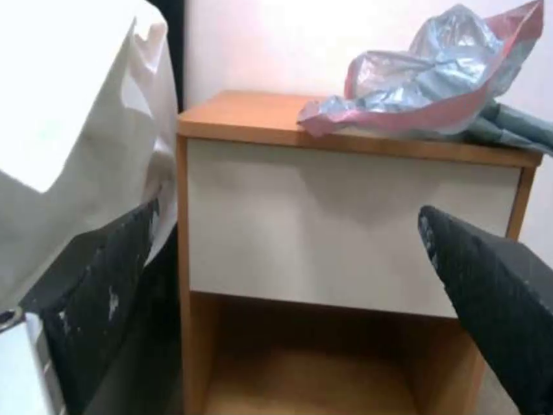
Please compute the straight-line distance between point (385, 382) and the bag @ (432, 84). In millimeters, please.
488 millimeters.
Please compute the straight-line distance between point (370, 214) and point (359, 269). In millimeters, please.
50 millimeters.
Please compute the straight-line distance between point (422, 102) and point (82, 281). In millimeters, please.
243 millimeters.
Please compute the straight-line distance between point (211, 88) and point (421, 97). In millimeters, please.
497 millimeters.
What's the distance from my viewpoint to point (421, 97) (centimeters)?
24.6 centimeters.
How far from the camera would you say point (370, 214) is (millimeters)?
347 millimeters.
